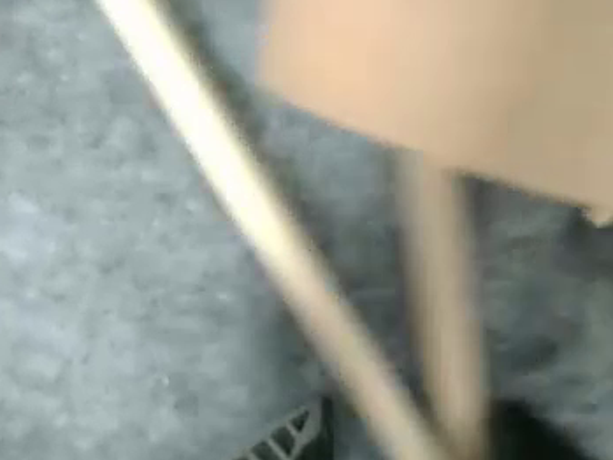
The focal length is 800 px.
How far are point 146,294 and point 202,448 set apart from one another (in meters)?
0.025

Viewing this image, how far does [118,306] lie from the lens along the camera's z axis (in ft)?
0.362

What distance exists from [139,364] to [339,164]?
4.0 cm

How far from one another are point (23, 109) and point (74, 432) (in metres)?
0.047

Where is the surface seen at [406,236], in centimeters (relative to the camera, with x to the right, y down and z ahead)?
(1.3, 0.1, 10.6)

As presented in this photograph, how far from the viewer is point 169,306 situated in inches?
4.32

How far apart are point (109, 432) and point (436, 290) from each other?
2.08 inches

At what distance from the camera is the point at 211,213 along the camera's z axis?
10.5 centimetres

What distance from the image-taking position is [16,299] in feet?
0.365

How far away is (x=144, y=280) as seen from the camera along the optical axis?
0.109 metres

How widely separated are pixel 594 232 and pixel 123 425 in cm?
7.2

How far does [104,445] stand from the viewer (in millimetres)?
118

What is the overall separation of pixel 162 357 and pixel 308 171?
0.033 m

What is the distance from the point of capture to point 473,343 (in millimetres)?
106

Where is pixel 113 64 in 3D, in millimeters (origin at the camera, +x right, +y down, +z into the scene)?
(-23, -20, 100)

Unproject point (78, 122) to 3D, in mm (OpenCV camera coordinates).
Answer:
(-28, -13, 102)

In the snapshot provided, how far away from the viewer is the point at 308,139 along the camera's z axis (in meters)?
0.104

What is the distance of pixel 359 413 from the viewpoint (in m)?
0.114
